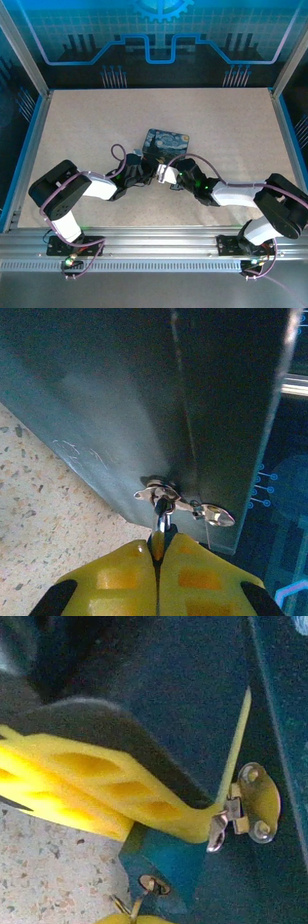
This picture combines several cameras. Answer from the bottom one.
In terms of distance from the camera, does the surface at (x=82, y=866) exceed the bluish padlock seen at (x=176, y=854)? Yes.
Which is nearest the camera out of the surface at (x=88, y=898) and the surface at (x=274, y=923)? The surface at (x=274, y=923).
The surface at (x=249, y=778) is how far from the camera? 12.0 cm.
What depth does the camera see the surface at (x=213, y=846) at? 11.8 cm.
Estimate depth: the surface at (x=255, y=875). 11.9 cm.
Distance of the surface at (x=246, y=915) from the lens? 12.0 cm.
